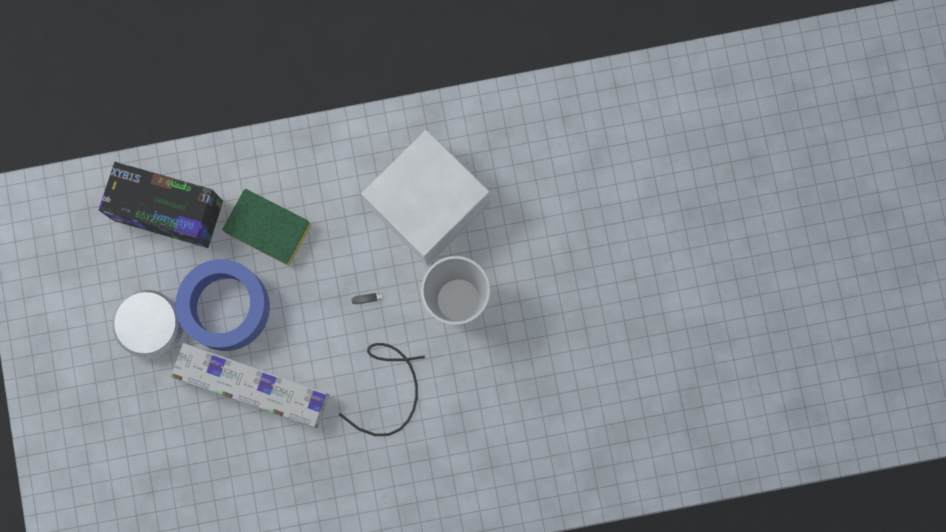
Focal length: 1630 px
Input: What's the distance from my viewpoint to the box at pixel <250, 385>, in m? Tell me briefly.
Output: The camera is separated from the box at pixel <250, 385> by 2.0 meters.
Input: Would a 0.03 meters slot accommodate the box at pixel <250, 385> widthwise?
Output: nope
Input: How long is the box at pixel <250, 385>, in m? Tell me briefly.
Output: The physical length of the box at pixel <250, 385> comes to roughly 0.2 meters.
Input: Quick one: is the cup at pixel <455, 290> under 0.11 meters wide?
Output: yep
